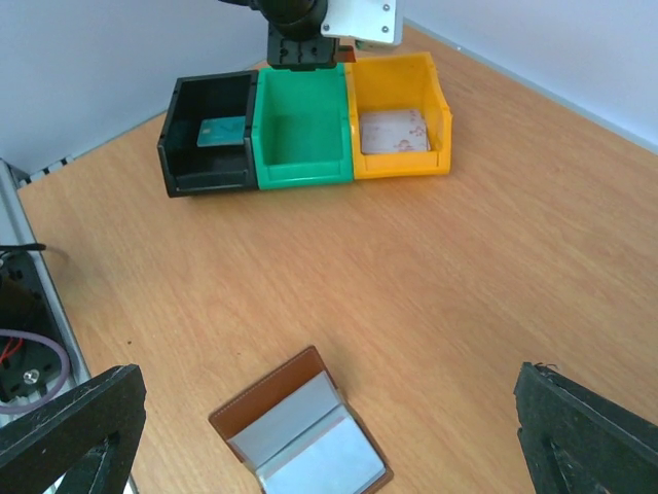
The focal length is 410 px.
Question: What would you say the width of the yellow bin is? Give it in cm. A rough figure will do.
Answer: 12

Question: Estimate the real-world distance between the card holder seen at (275,414) and the yellow bin seen at (401,81). Give it in cm. A rough figure will do.
Answer: 47

Question: The card holder or the yellow bin: which one is nearer the camera?
Answer: card holder

